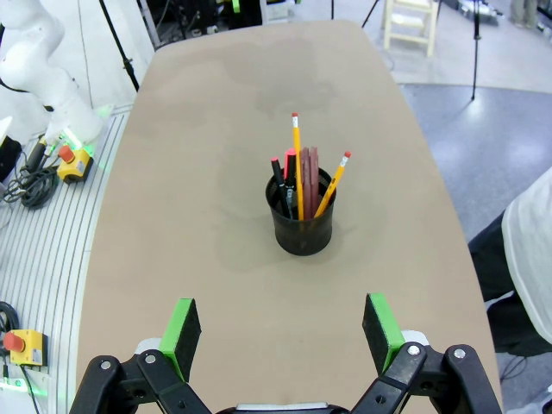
**900 millimetres — is the point at 517,162 closer than that to the camera? Return a boolean.**
false

**300 millimetres — is the point at 241,363 closer than that to the camera? Return a boolean.**
false

**330 millimetres — is the point at 149,287 closer than that to the camera? Return a boolean.**
false

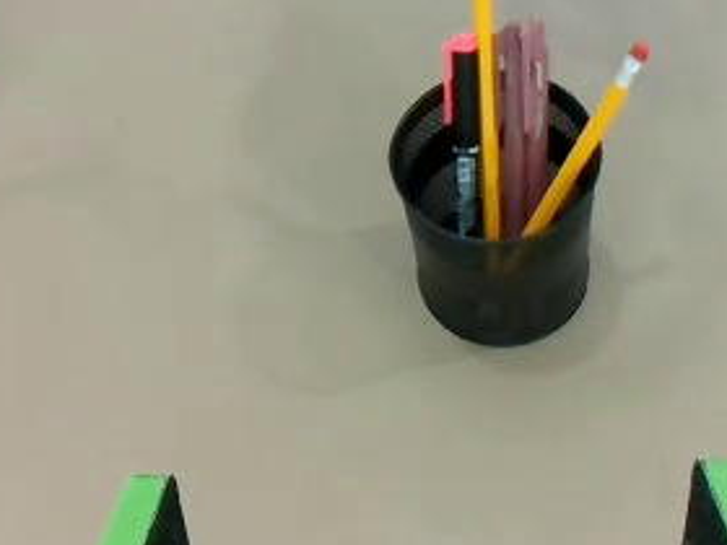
**350 millimetres — is the point at 172,180 closer than that to the camera? Return a boolean.**
false

**900 millimetres — is the point at 180,136 closer than that to the camera? Return a boolean.**
true

**670 millimetres — is the point at 720,159 closer than that to the camera? Return a boolean.**
true

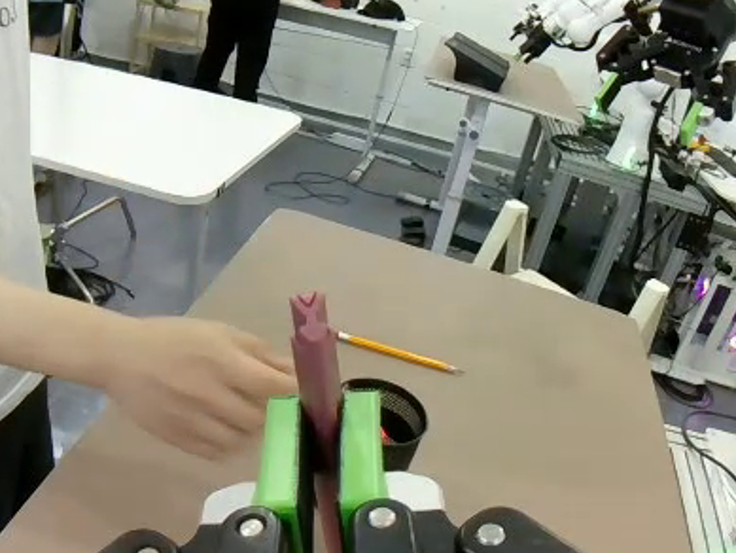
**1000 millimetres — is the point at 48,514 closer than that to the camera? Return a boolean.**
true

**5000 millimetres — is the point at 661,93 closer than that to the camera? Return a boolean.**
true

**3000 millimetres — is the point at 280,125 closer than that to the camera? Return a boolean.**
true

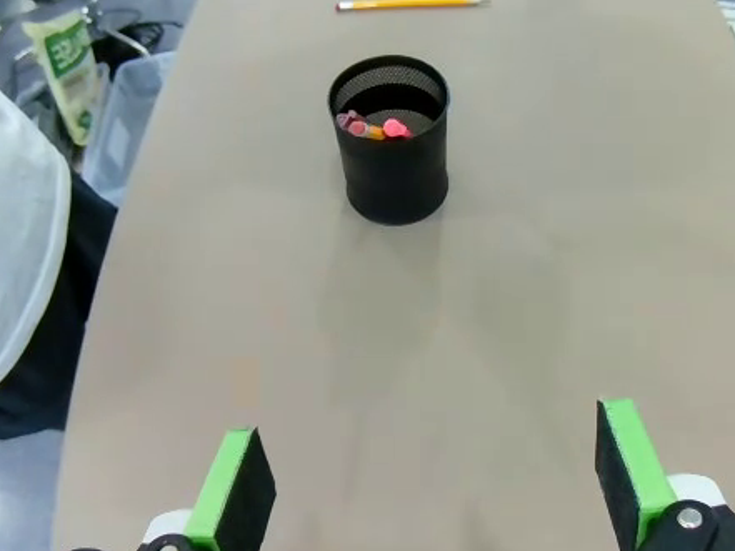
**1000 millimetres — is the point at 624,327 closer than that to the camera? Return a boolean.**
true

**300 millimetres — is the point at 389,317 closer than that to the camera? Return a boolean.**
false

**230 millimetres — is the point at 285,408 closer than that to the camera? Return a boolean.**
false

